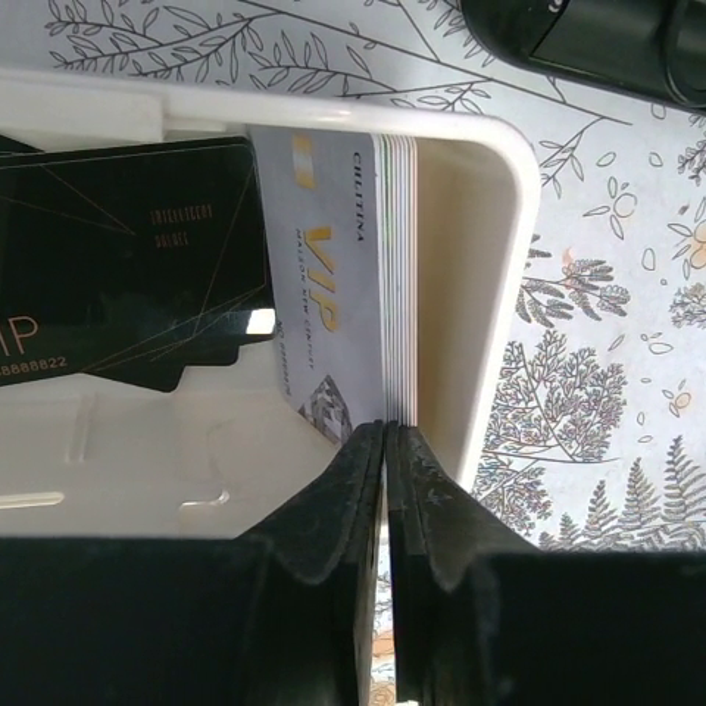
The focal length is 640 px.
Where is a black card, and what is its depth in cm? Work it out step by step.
Location: (62, 250)
Opposite edges: (49, 154), (74, 371)
Apparent size = √((74 - 49)² + (371 - 154)²) = 218 px
Real size ≈ 5.5 cm
Depth = focal length · real size / apparent size = 640 · 5.5 / 218 = 16.1 cm
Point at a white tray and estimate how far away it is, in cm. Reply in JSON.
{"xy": [75, 455], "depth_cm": 15.6}
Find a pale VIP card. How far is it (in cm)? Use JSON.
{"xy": [322, 371], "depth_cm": 16.2}
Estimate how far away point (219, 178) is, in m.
0.156
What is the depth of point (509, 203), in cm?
12.2
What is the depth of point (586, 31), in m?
0.149
